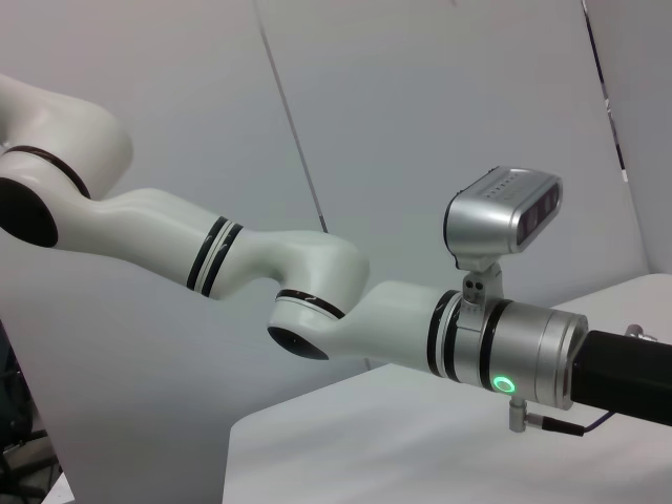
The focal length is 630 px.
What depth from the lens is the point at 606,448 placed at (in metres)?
0.518

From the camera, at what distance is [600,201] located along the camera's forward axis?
0.885 m

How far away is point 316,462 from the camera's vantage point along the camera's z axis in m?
0.646

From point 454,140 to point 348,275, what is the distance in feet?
1.353

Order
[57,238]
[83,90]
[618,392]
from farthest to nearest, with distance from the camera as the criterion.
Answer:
[83,90], [57,238], [618,392]

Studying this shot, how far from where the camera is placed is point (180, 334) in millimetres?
825

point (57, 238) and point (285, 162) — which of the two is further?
point (285, 162)

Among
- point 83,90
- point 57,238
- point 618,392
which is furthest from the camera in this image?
point 83,90

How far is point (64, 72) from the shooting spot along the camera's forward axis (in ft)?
2.533

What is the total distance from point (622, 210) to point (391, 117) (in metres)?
0.350

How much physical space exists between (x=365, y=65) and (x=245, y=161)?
0.197 m

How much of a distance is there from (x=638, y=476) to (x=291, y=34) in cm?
61.6

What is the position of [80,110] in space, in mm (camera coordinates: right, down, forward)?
(-223, -121, 544)

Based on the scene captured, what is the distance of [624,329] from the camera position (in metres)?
0.733

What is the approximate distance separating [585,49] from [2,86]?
27.33 inches

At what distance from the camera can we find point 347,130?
0.828m

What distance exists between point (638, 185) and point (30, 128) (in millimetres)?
734

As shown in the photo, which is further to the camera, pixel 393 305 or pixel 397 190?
pixel 397 190

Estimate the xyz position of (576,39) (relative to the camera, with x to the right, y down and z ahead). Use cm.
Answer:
(30.8, -28.2, 84.6)

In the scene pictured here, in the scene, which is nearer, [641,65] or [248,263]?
[248,263]

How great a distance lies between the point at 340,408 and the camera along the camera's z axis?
75.7 cm

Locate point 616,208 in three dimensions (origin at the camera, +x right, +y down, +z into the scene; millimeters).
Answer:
(380, -63, 890)

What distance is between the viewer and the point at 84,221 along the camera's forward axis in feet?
1.632
